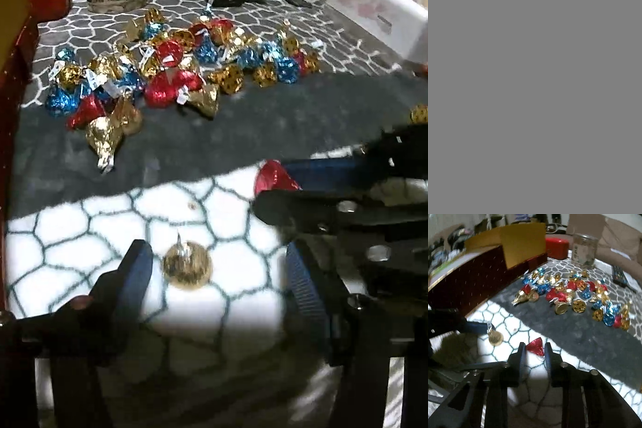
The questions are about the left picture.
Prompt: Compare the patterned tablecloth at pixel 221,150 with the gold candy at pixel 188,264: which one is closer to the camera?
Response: The gold candy, I think.

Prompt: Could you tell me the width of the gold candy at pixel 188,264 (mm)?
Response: The gold candy at pixel 188,264: about 22 mm.

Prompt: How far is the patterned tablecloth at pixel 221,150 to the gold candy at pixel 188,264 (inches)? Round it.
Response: Approximately 3 in.

